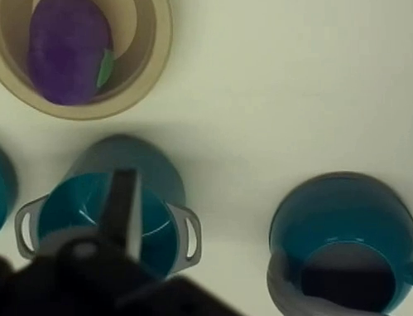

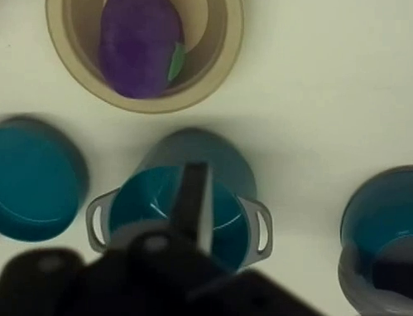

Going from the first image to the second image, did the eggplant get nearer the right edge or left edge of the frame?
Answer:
right edge
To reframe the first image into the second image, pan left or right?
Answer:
left
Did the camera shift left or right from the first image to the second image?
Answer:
left
